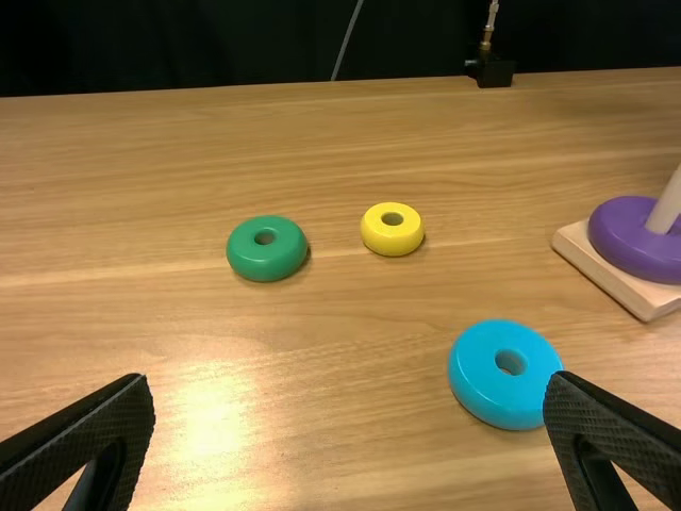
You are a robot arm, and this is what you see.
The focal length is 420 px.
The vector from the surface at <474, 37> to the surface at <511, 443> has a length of 0.580 m.
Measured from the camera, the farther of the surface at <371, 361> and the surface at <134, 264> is the surface at <134, 264>.
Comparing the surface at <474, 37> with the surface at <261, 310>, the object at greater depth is the surface at <474, 37>.
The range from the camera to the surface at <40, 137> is 0.457 m.
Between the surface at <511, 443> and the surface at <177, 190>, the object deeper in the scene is the surface at <177, 190>.
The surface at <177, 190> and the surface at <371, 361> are 0.248 m apart.
